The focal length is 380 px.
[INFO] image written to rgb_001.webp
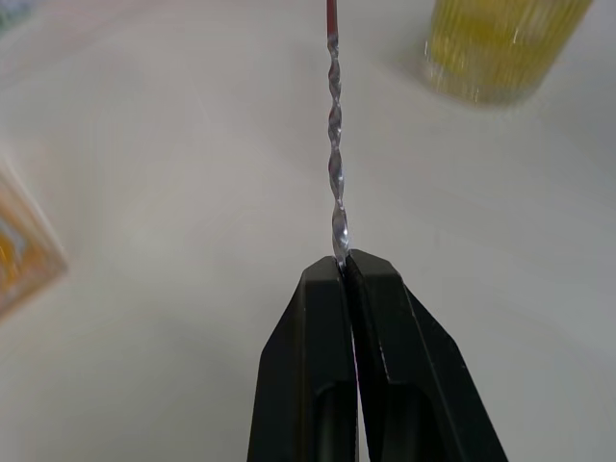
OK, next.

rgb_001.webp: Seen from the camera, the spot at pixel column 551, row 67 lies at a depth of 20 centimeters.
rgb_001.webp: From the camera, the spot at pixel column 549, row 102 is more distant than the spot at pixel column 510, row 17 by 3 centimeters.
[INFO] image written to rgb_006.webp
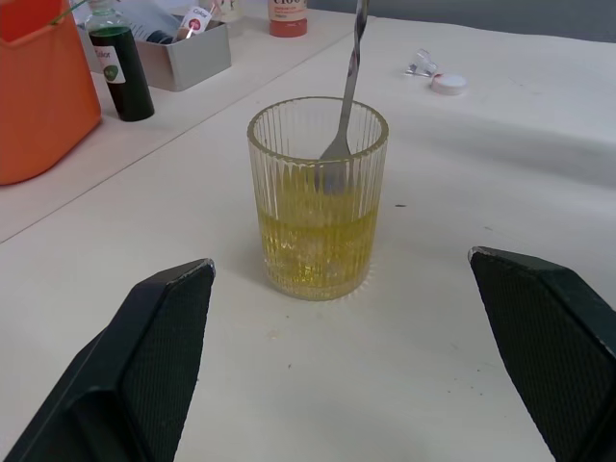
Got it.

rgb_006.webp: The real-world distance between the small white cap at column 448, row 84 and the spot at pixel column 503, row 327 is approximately 40 centimeters.
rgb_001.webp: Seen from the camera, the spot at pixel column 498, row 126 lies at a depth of 19 centimeters.
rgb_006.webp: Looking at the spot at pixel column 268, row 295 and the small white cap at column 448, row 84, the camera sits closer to the spot at pixel column 268, row 295.
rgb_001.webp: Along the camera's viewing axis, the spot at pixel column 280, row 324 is 7 centimeters out.
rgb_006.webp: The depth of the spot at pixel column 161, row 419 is 7 centimeters.
